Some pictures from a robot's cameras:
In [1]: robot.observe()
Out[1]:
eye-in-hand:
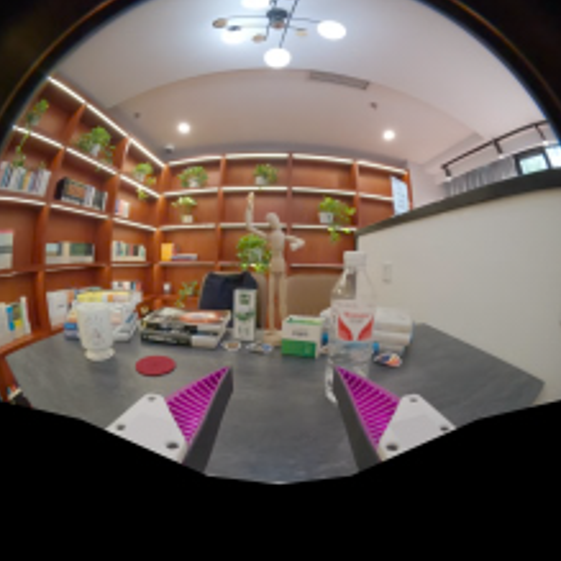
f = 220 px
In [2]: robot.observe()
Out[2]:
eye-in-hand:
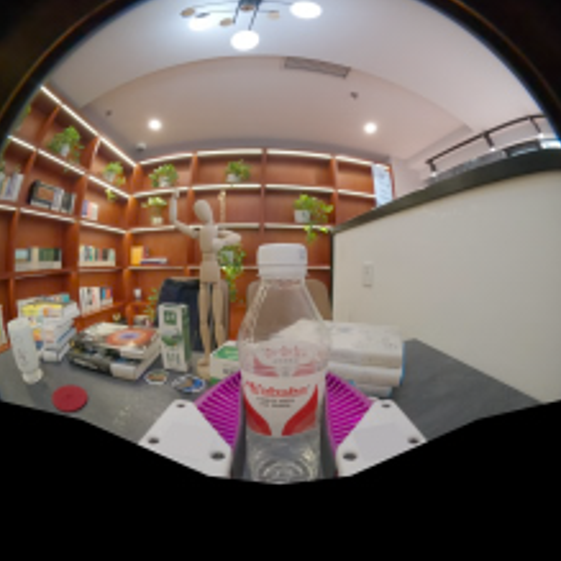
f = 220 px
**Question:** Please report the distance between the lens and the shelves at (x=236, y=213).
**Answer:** 7.6 feet

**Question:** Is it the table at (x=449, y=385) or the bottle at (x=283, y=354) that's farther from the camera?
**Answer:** the table

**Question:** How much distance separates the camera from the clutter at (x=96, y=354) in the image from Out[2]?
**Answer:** 1.1 feet

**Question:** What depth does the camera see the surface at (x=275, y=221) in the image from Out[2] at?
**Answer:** 7.7 feet

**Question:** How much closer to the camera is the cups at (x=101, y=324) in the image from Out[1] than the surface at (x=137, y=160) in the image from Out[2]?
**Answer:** 5.5 feet

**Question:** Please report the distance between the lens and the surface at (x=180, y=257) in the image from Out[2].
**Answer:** 7.6 feet

